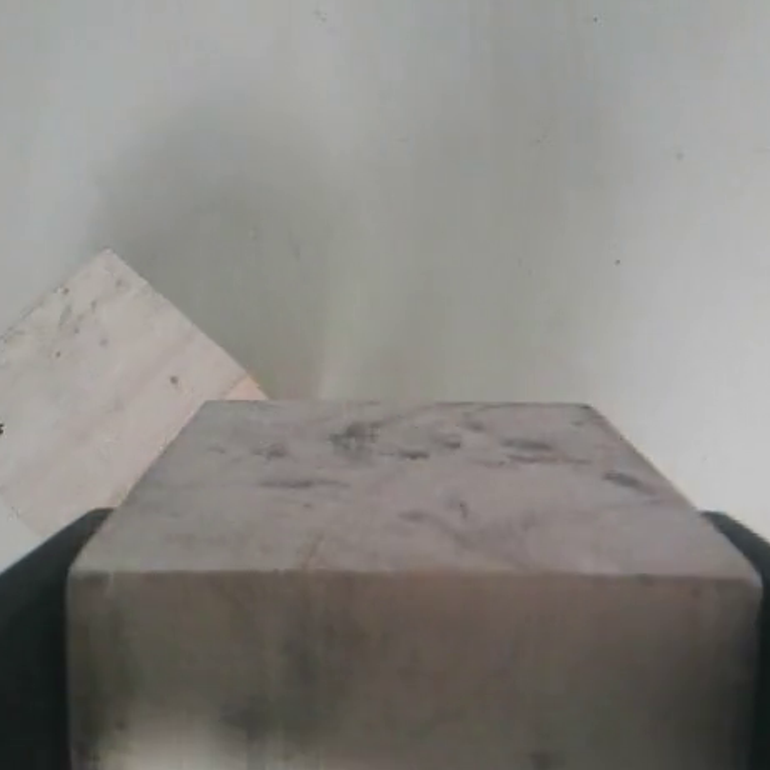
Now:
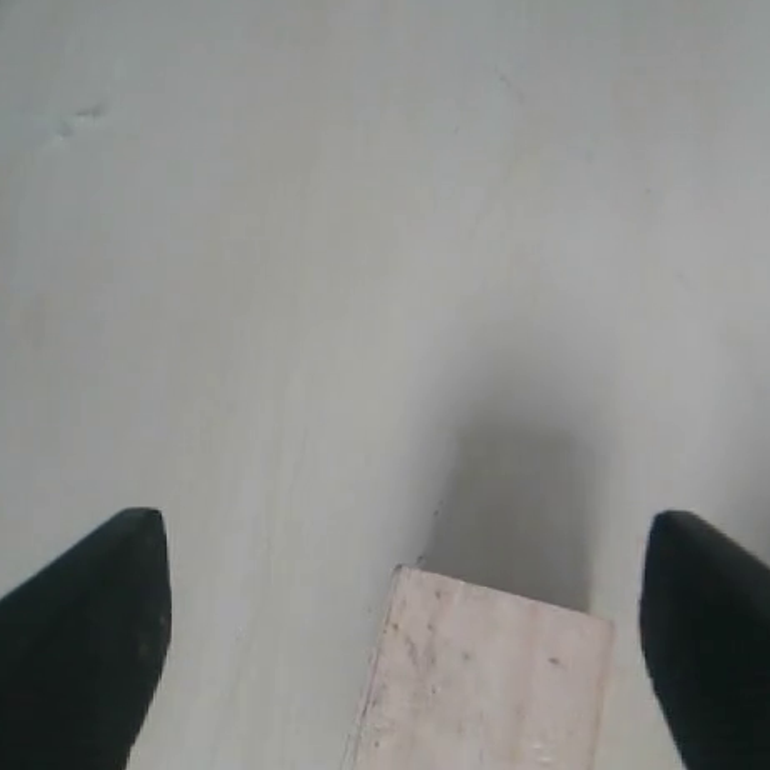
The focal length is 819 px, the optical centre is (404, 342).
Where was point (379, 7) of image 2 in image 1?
out of view
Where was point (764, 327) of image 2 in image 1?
[378, 58]
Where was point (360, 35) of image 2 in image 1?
out of view
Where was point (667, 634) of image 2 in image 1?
on the gripper
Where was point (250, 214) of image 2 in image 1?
out of view
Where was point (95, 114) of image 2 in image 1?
out of view
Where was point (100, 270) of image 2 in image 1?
out of view
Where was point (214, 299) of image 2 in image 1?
out of view
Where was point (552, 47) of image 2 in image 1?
out of view
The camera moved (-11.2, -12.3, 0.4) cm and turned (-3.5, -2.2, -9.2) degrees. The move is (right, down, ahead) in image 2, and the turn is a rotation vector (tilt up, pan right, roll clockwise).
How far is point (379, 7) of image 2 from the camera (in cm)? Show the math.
Match in image 1: out of view, so can't triangulate
Depth by eye ≈ 38.8 cm
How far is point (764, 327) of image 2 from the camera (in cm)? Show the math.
Match in image 1: (378, 58)
Lens distortion: small
Corrected for the turn = (378, 58) rotated by (3.5, 2.2, 9.2) degrees = (460, 3)
Disparity in y = 3 - 327 = -324 px
Pixels from centre = 3 - 342 = -339 px
Depth = (focal length * move down - pixels from centre * move ahead) / disparity = (819 * (-12.3) - (-339) * 0.4) / (-324) = (-10073.7 - (-135.6)) / (-324) = -9938.1 / (-324) = 30.7 cm
